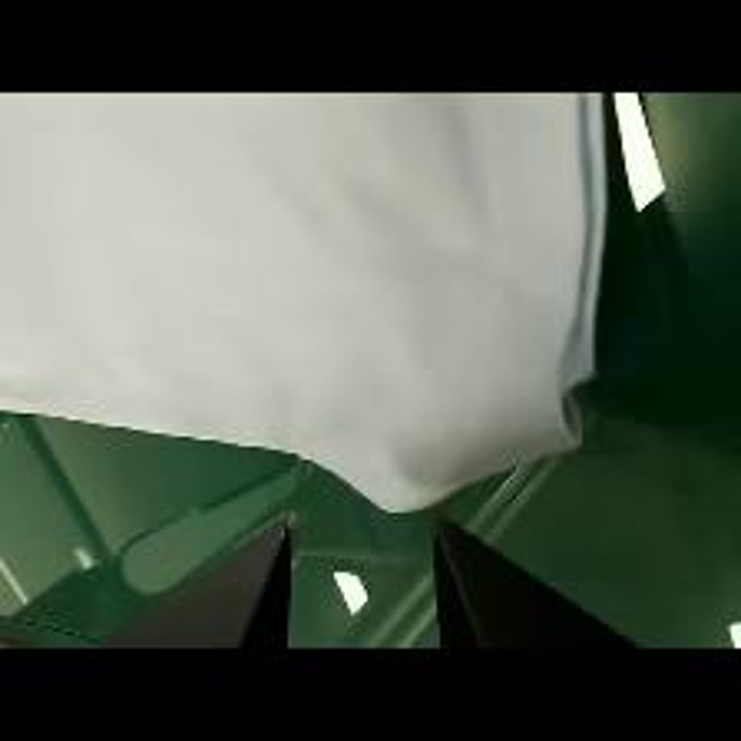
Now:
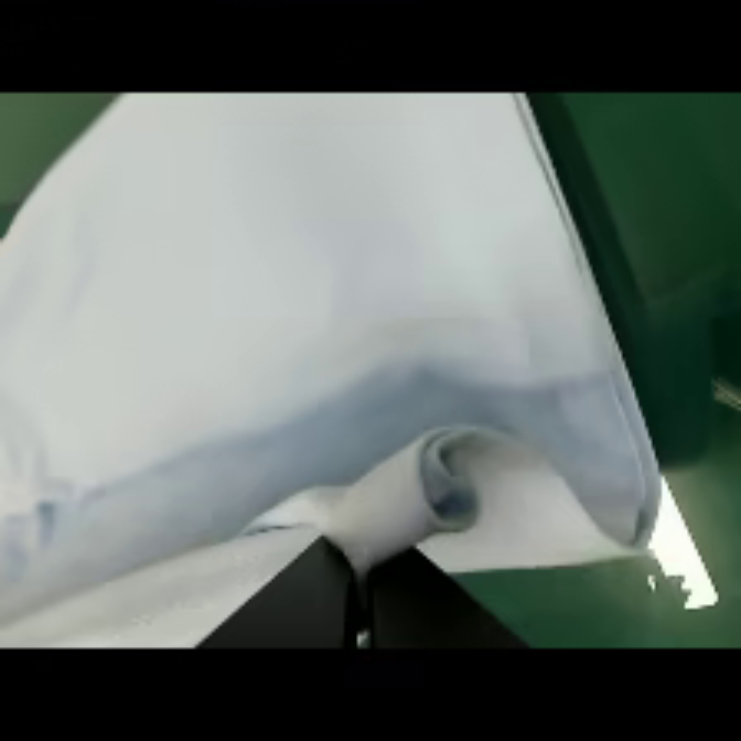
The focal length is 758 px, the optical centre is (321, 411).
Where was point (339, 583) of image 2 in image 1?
on the gripper
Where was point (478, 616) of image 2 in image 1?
on the gripper
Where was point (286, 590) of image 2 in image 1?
on the gripper
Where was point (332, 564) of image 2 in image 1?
on the gripper
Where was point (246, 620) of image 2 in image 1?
on the gripper
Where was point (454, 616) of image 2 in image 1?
on the gripper
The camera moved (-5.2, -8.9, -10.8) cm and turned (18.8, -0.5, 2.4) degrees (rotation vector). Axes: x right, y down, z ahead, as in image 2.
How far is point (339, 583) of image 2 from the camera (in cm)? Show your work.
Match in image 1: it moves with the camera, so can't triangulate
Estimated depth ≈ 12.9 cm
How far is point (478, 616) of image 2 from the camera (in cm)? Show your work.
Match in image 1: it moves with the camera, so can't triangulate
Estimated depth ≈ 11.5 cm
